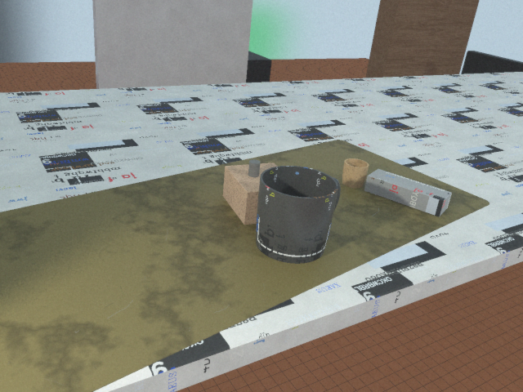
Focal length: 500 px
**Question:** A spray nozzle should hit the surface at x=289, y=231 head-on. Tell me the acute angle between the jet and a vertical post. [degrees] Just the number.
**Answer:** 88

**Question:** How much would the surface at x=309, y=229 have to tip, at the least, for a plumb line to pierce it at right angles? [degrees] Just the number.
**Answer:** 88

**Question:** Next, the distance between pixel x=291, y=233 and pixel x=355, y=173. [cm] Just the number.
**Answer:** 23.6

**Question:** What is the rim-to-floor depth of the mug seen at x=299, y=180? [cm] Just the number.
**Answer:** 7.2

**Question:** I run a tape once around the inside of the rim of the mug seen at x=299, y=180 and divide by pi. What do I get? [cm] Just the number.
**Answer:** 7.8

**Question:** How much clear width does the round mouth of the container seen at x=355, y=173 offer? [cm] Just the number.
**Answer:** 3.1

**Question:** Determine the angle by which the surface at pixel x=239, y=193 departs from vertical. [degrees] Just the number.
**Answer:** 0

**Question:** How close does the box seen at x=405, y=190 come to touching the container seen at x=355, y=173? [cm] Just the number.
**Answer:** 0.6

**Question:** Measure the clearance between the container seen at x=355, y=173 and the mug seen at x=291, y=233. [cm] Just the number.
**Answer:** 12.6

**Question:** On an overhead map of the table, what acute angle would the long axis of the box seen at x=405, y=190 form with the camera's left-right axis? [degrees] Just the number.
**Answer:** 36

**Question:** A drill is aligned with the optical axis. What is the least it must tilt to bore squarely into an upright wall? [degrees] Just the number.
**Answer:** 26

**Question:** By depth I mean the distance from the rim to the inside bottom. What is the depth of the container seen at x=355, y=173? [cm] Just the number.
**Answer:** 2.9

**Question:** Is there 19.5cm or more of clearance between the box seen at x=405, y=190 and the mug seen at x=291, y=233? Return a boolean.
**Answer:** False

